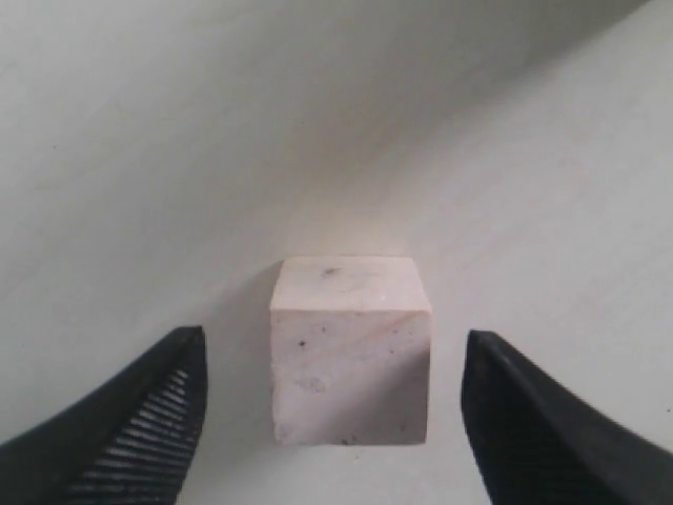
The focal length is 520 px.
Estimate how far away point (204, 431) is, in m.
0.181
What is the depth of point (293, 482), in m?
0.186
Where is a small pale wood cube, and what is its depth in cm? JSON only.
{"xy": [351, 316], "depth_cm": 12.6}
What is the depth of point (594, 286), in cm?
16.5
